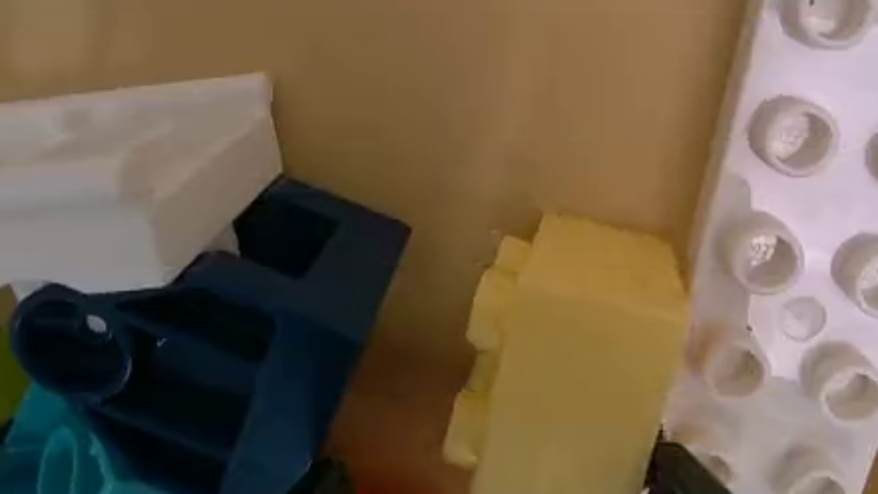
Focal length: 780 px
- Which side of the white block at x=845, y=192 is the inner side, facing the yellow block at x=584, y=393, in the image, right or left?
- Left.
- To slide the white block at x=845, y=192 toward the yellow block at x=584, y=393, which way do I push it, right or left, from the camera's view?
- Left.
